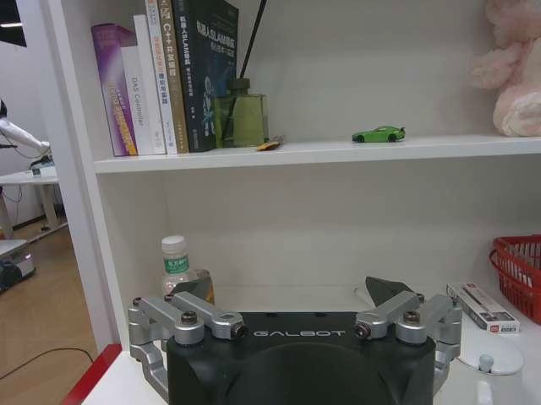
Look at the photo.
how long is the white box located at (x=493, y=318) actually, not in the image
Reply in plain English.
Roughly 0.145 m.
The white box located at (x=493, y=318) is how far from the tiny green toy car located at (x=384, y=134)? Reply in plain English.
The distance is about 0.392 m.
